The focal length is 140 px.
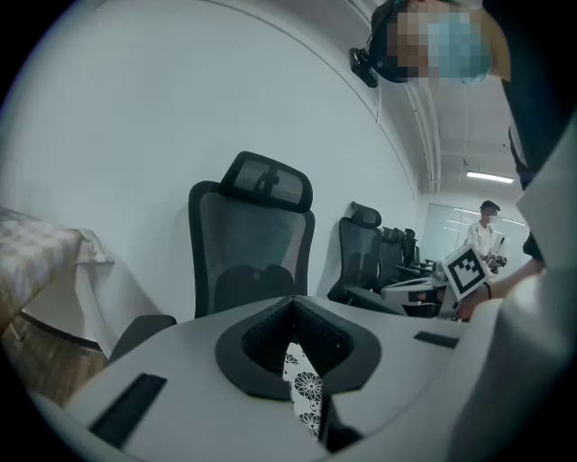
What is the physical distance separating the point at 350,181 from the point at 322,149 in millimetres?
348

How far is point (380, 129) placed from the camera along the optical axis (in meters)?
1.127

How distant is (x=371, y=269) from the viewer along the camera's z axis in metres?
0.999

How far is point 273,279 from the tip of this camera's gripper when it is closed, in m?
0.417

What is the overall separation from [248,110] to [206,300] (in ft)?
2.469

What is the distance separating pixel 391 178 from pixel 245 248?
6.128 feet

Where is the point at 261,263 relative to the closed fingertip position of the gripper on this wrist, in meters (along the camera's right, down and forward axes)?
(-0.114, 0.068, 0.368)

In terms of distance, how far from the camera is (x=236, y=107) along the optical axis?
0.438 metres

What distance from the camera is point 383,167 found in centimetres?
125.0

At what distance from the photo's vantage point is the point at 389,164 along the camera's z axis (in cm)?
133.4

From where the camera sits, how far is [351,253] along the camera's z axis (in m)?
0.900

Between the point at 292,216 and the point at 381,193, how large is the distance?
1.260 m

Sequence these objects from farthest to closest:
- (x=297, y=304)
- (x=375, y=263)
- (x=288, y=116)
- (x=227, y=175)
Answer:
(x=375, y=263) > (x=288, y=116) > (x=227, y=175) > (x=297, y=304)

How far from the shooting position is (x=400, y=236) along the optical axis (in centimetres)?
178.7

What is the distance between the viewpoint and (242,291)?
16.87 inches

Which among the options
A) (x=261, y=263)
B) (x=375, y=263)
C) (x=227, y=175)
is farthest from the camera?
(x=375, y=263)

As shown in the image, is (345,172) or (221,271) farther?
(345,172)

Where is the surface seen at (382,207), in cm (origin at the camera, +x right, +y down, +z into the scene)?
(103.8, -26.1, 135.8)

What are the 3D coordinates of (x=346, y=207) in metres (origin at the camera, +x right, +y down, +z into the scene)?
(0.416, -0.172, 0.962)

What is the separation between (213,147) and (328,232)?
0.795 metres

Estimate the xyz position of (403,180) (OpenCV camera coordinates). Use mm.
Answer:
(1808, -806, 1748)

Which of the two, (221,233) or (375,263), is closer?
(221,233)

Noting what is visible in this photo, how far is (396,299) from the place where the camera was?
18.5cm

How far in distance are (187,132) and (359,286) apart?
1.330m

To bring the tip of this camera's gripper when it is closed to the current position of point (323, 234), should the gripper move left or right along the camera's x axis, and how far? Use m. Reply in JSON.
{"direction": "right", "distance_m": 0.205}

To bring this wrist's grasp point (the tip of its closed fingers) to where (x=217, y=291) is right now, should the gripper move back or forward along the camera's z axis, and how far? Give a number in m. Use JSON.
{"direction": "forward", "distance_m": 0.271}

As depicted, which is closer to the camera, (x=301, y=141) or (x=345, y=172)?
(x=301, y=141)
